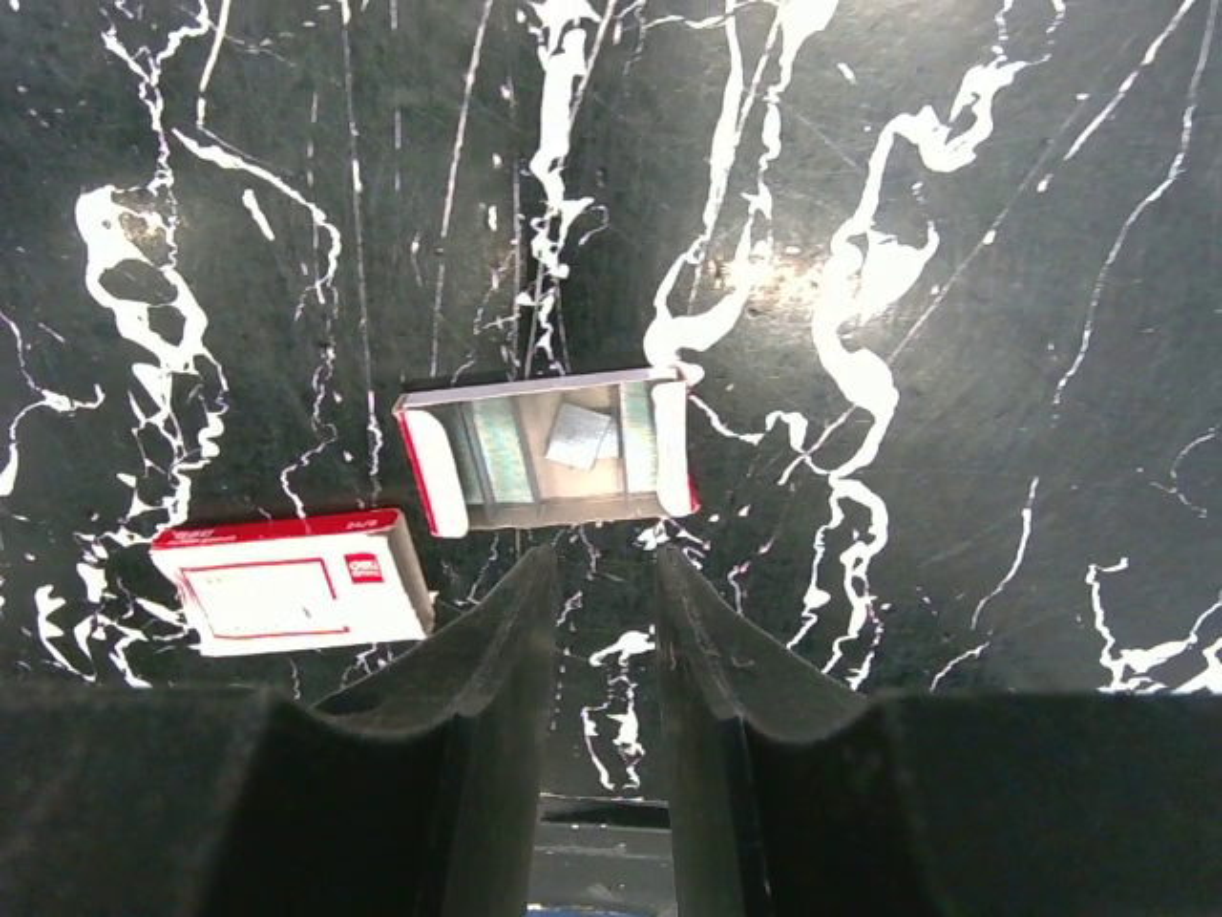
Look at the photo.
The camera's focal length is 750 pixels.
Operator: What is the longest measurement of the white-and-red box?
Robot: I make the white-and-red box about 0.066 m.
Operator: How far from the camera would you say the white-and-red box is?
Robot: It's 0.204 m away.
